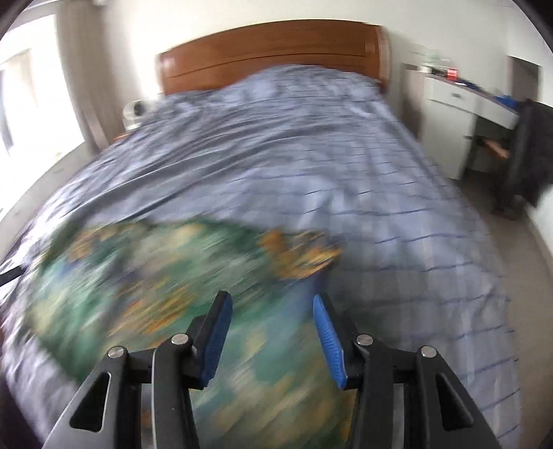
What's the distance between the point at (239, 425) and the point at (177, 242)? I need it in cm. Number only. 23
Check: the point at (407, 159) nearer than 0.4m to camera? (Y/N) N
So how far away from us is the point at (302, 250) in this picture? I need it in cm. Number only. 25
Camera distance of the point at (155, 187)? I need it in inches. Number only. 19
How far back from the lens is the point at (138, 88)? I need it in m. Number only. 1.70
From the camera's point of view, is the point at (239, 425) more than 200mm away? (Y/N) N
